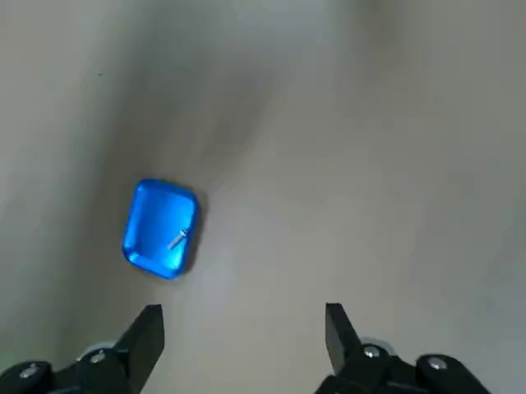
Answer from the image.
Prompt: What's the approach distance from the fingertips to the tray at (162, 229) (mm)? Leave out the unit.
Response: 223

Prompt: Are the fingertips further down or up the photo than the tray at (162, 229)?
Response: down

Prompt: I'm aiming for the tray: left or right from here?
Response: left

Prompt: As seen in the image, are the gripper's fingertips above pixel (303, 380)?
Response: yes

